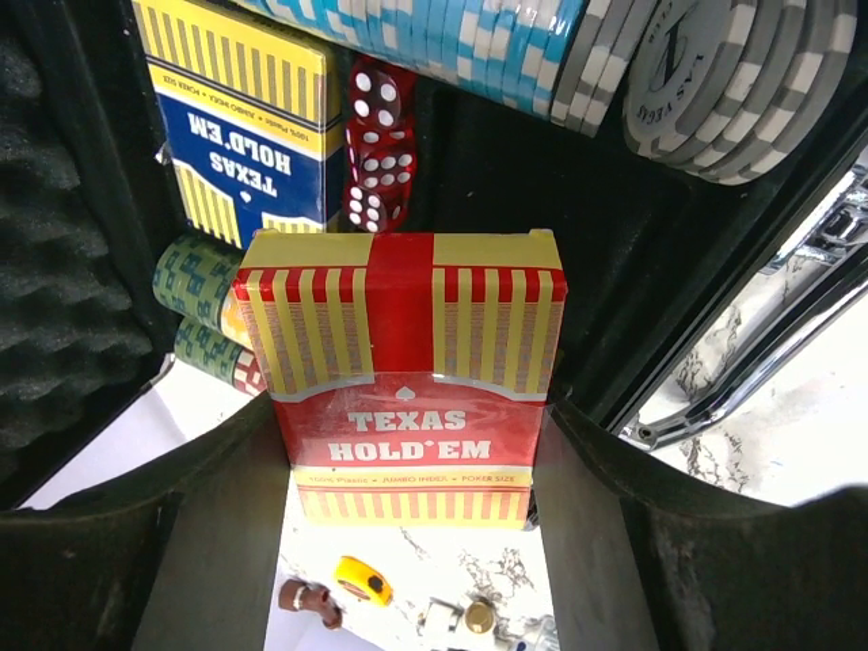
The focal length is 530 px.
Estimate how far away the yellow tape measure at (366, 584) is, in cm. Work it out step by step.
Real size ≈ 6.8 cm
Opposite edges: (338, 565), (391, 600)
Size in the image = sqrt((391 - 338)^2 + (600 - 565)^2) = 64 px
Depth = focal length * real size / size in the image = 530 * 6.8 / 64 = 56.3 cm
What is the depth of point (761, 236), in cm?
11.2
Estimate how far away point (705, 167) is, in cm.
10.5
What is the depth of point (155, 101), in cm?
17.7
